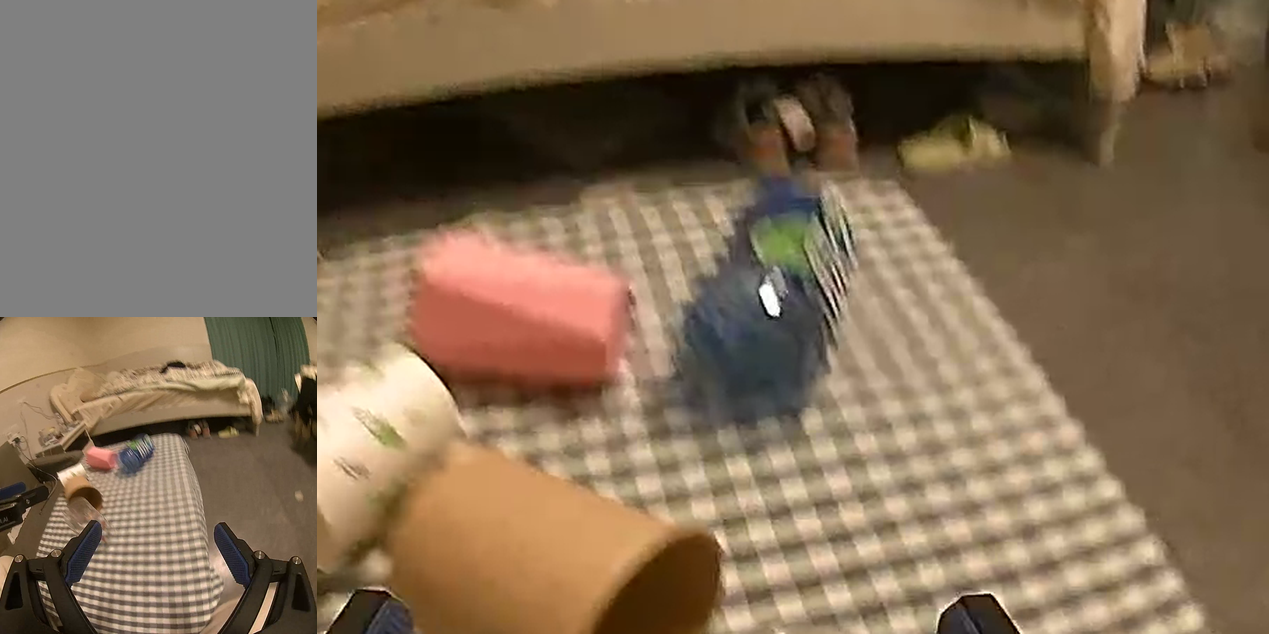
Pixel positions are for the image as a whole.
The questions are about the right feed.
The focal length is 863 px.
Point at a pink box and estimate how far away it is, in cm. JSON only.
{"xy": [521, 311], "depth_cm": 39.3}
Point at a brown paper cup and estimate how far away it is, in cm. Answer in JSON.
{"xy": [564, 613], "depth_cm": 23.9}
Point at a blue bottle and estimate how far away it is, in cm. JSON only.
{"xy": [770, 316], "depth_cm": 38.1}
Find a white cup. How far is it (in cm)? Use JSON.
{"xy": [351, 452], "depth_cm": 32.0}
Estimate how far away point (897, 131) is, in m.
1.70
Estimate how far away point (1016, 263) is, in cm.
137.8
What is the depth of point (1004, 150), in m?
1.64
